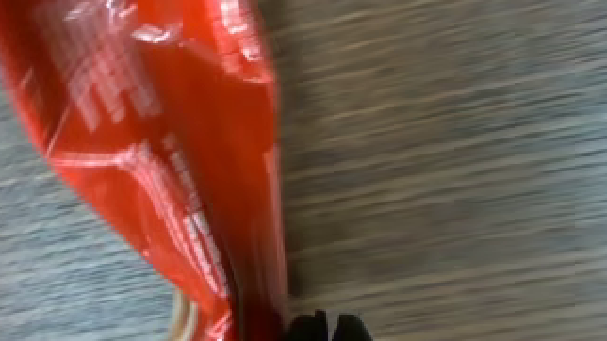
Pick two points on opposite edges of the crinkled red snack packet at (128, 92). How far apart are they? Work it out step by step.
True span: about 3.7 cm
Edge pixels: (24, 126), (264, 49)
Span in the image = sqrt((264 - 24)^2 + (126 - 49)^2) = 252 px
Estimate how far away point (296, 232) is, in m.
0.102
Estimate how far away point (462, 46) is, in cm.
8.9
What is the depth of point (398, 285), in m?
0.107
